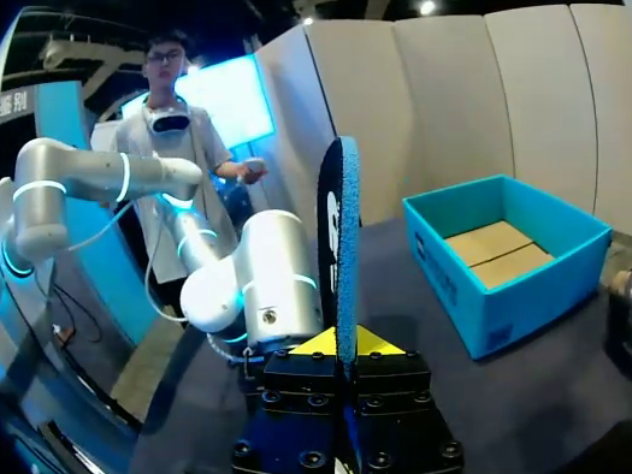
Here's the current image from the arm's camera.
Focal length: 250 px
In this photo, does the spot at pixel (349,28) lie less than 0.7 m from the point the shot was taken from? No.
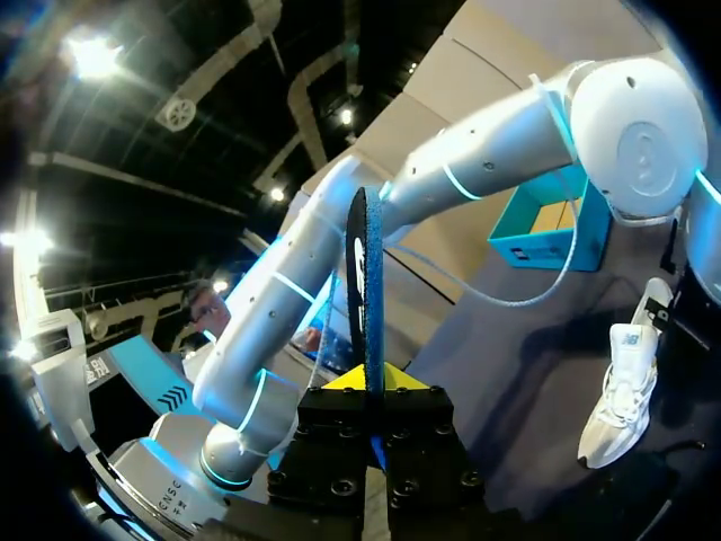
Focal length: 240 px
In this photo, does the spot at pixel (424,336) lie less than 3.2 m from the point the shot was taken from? Yes.
